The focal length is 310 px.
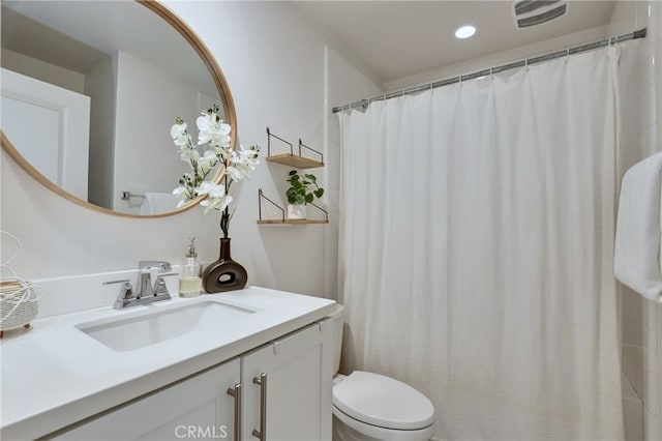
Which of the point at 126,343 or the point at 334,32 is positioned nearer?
the point at 126,343

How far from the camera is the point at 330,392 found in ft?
3.30

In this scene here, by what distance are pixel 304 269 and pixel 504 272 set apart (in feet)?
3.38

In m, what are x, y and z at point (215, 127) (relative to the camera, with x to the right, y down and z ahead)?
(-0.42, -0.34, 1.14)

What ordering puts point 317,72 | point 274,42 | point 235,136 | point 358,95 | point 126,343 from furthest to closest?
point 358,95
point 317,72
point 274,42
point 235,136
point 126,343

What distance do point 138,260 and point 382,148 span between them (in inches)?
53.7

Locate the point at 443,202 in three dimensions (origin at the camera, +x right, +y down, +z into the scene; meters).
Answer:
(0.59, -0.10, 1.64)

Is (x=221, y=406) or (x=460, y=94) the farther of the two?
(x=460, y=94)

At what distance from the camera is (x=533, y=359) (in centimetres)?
143

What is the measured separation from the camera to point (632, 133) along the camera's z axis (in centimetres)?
141

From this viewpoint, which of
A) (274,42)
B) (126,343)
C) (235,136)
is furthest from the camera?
(274,42)

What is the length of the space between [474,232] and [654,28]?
1.00 metres

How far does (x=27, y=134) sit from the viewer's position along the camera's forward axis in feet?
2.71

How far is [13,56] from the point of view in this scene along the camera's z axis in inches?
32.6

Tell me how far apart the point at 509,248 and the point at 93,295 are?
1.67 metres

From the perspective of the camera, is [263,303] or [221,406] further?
[263,303]

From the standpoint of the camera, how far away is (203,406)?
0.63 m

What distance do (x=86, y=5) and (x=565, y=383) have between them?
7.60 ft

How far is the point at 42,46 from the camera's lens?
0.88 metres

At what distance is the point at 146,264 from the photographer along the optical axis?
1020mm

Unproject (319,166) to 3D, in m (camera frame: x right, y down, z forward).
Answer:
(-0.07, -0.31, 1.76)

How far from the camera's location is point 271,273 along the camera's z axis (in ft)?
5.08

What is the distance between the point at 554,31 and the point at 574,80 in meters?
0.96
